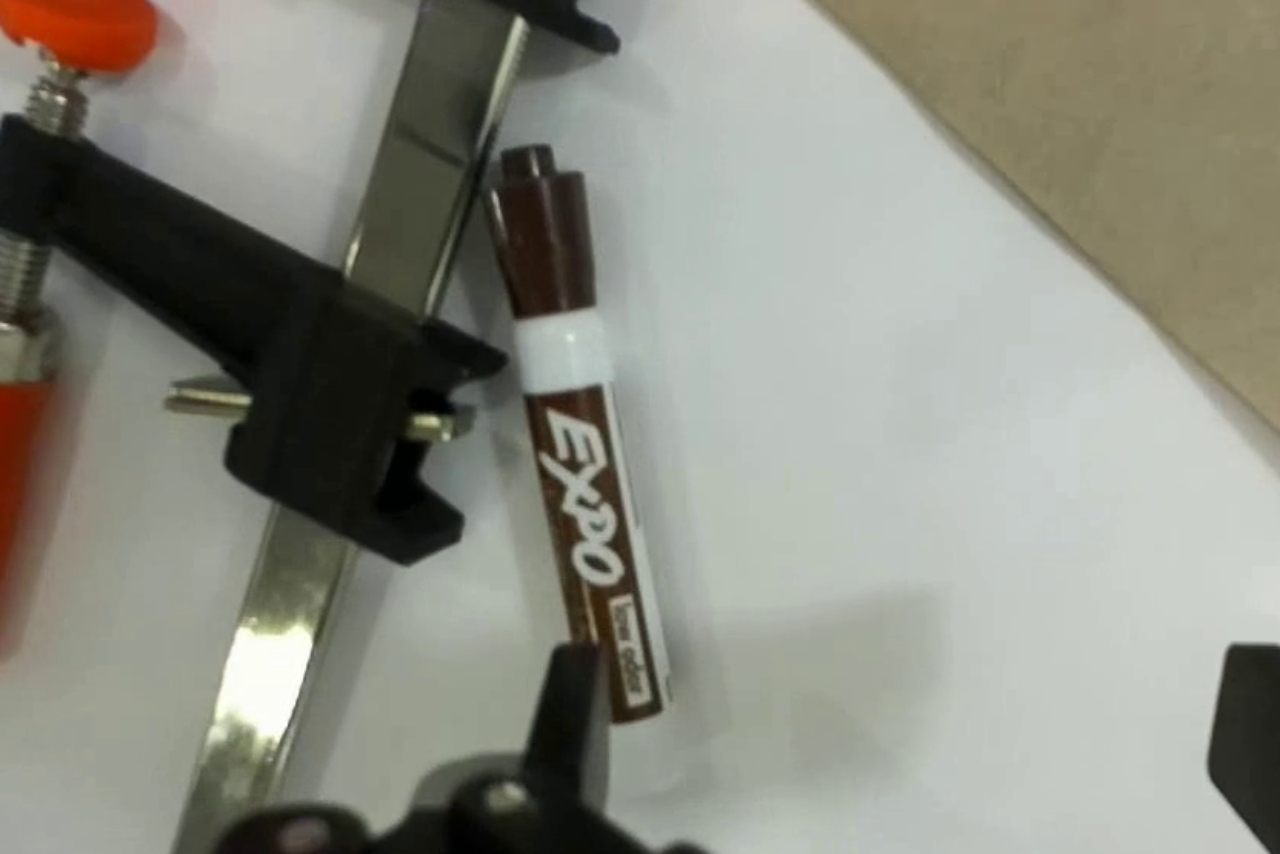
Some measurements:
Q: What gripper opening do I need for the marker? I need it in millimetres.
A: 16 mm
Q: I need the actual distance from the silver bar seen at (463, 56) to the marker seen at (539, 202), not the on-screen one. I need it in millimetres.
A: 25 mm
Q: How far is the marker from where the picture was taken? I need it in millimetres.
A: 185 mm
